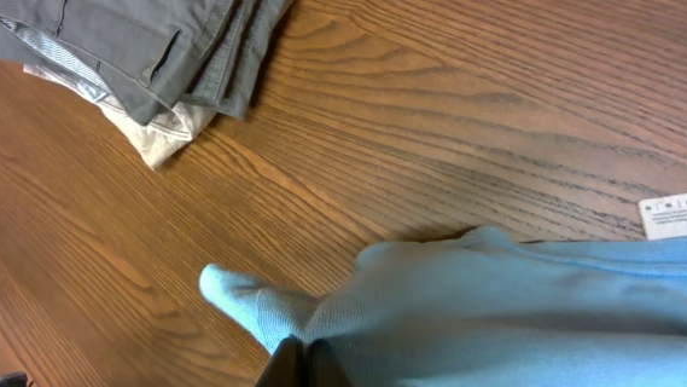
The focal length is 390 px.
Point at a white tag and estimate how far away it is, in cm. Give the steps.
Pixel: (667, 212)
Endpoints: (665, 197), (670, 238)
Apparent size = sqrt((670 - 665)^2 + (238 - 197)^2) = 41 px
Actual size: about 2.3 cm
Depth = focal length * actual size / apparent size = 390 * 2.3 / 41 = 21.9 cm
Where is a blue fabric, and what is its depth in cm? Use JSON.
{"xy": [501, 336], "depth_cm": 20.6}
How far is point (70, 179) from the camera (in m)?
0.432
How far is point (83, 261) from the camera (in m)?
0.418
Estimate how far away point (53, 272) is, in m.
0.439
